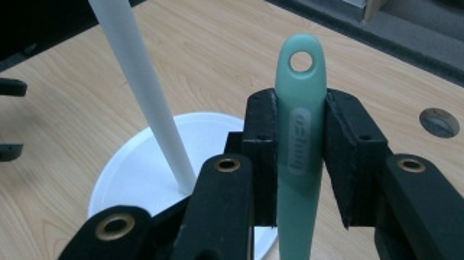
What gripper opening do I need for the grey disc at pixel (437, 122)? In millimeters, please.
48 mm
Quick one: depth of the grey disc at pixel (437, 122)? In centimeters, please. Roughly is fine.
42 cm
